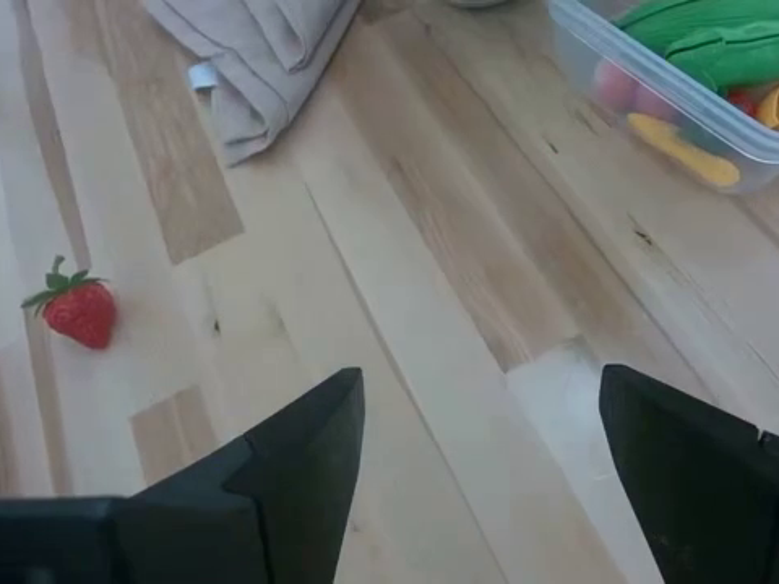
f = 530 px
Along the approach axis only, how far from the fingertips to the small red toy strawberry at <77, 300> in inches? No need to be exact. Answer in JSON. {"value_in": 6}
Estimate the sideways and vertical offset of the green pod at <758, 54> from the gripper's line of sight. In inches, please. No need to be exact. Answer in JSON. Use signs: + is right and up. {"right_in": 6, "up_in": 3}
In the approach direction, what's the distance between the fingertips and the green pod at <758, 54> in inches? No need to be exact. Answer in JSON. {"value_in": 7}
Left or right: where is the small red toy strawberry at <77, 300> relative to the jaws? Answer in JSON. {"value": "left"}
